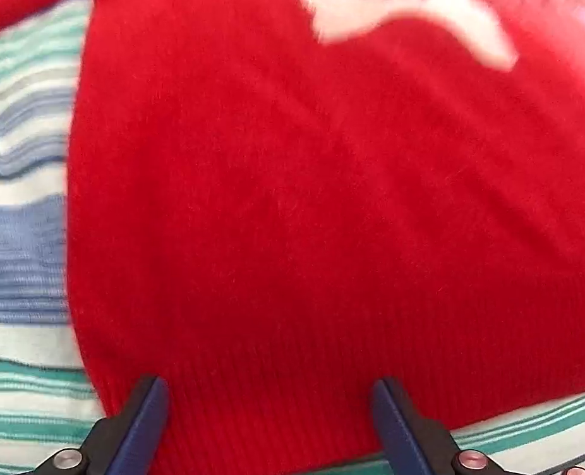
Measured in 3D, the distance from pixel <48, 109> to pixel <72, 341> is 10.7 centimetres.
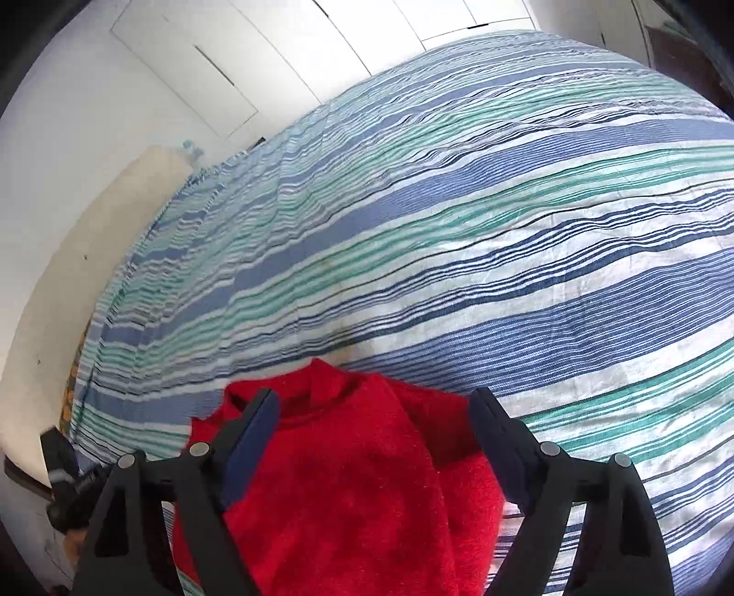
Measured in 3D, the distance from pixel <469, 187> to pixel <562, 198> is 9.8 centimetres.
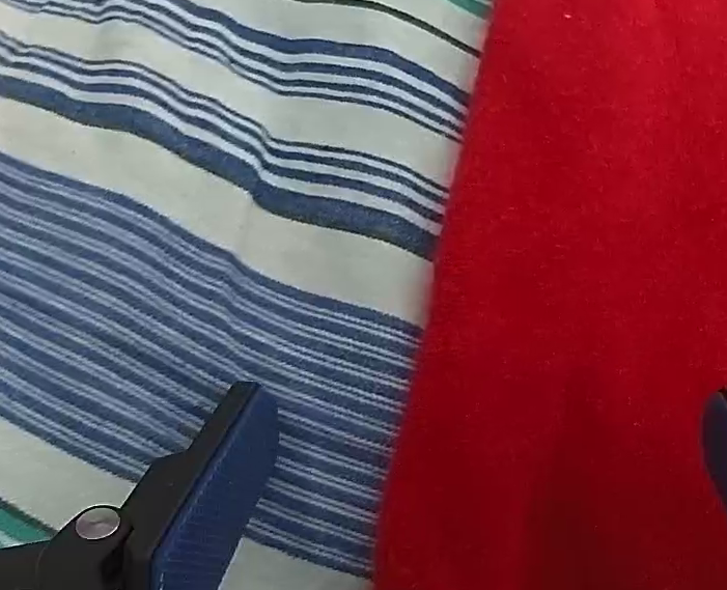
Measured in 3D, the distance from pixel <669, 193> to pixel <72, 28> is 15.7 centimetres.
